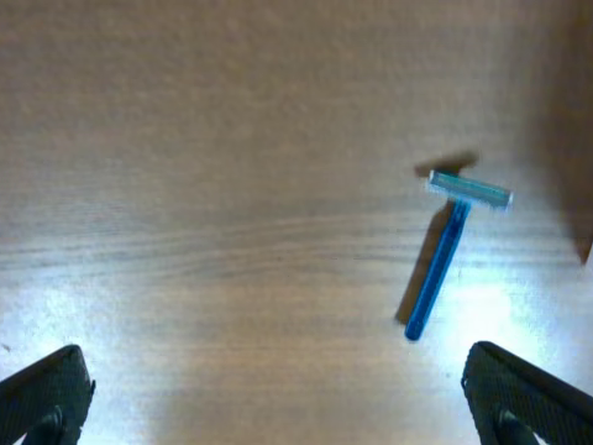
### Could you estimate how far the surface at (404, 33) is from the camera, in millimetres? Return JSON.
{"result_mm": 202}

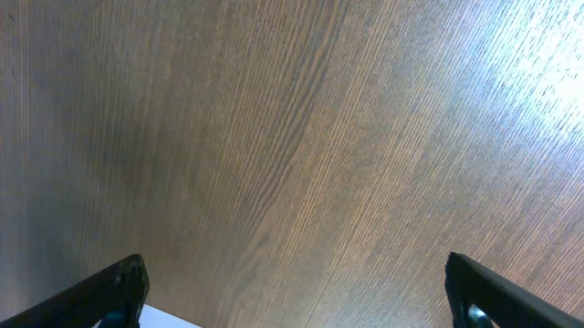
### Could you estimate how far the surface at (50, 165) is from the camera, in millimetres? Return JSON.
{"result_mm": 320}

